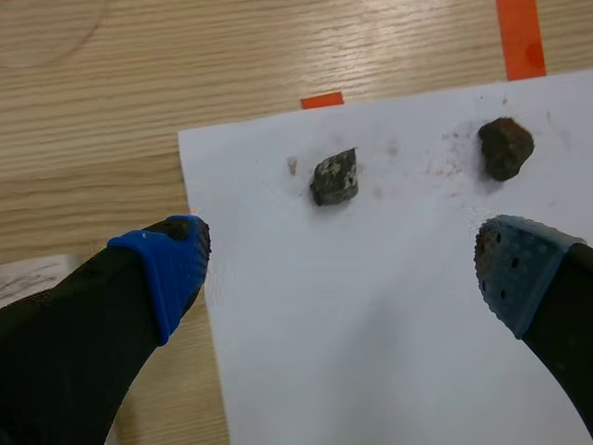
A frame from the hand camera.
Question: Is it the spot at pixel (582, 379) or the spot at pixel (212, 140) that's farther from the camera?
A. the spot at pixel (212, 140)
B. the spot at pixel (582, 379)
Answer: A. the spot at pixel (212, 140)

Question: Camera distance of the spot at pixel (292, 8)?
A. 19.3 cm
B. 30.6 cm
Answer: A. 19.3 cm

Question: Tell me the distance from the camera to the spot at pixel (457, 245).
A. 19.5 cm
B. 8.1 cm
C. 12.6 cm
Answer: A. 19.5 cm

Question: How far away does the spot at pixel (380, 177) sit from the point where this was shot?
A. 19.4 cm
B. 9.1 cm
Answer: A. 19.4 cm

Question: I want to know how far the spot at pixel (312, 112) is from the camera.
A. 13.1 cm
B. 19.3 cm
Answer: B. 19.3 cm

